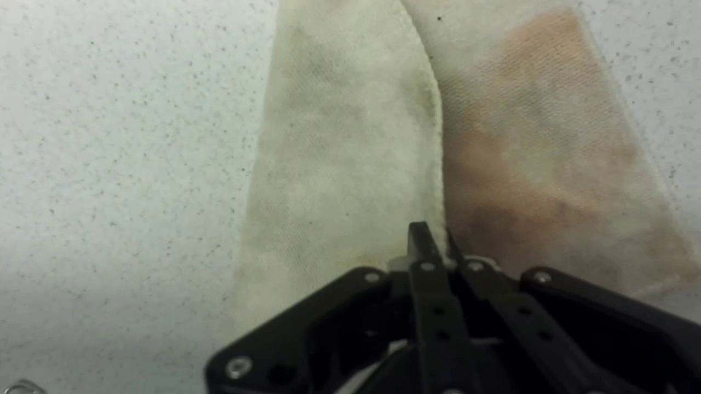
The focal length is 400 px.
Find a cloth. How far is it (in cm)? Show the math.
Location: (414, 81)
Edge pixels: (254, 167), (634, 130)
Apparent size = √((634 − 254)² + (167 − 130)²) = 382 px
Physical size ≈ 20.3 cm
Depth = focal length × physical size ÷ apparent size = 400 × 20.3 ÷ 382 = 21.3 cm
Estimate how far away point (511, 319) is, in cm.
9.5
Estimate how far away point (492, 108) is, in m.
0.210
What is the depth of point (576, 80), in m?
0.202
